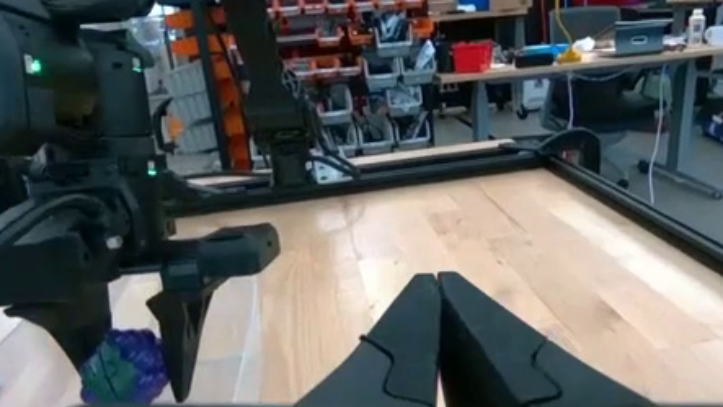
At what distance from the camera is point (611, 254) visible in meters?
0.493

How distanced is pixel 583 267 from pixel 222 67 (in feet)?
7.772

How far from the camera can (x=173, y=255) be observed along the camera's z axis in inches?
11.33

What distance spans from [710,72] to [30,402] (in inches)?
160.71

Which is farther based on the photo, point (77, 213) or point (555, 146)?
point (555, 146)

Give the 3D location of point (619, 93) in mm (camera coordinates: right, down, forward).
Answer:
(1413, -598, 2835)

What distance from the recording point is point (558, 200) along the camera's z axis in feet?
2.086

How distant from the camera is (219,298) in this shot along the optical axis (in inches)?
19.53

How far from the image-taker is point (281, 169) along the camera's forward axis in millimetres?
723

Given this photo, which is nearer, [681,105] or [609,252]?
[609,252]

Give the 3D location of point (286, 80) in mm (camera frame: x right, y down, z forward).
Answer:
(-91, -150, 656)

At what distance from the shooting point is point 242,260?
27.8cm

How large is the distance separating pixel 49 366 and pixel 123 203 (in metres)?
0.224

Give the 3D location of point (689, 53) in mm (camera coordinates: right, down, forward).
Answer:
(1497, -685, 2342)

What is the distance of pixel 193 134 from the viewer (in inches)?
108.27

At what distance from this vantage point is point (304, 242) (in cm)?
59.5

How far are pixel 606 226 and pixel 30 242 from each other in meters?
0.513

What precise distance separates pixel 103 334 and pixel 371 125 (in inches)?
83.56

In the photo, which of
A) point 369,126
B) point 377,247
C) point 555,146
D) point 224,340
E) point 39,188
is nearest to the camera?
point 39,188

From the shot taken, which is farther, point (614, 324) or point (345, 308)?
point (345, 308)

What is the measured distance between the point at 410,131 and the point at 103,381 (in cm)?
216.2

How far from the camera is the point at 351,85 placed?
232.1 centimetres

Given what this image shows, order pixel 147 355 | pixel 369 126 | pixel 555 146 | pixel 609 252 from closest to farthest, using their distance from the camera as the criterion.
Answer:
pixel 147 355 < pixel 609 252 < pixel 555 146 < pixel 369 126
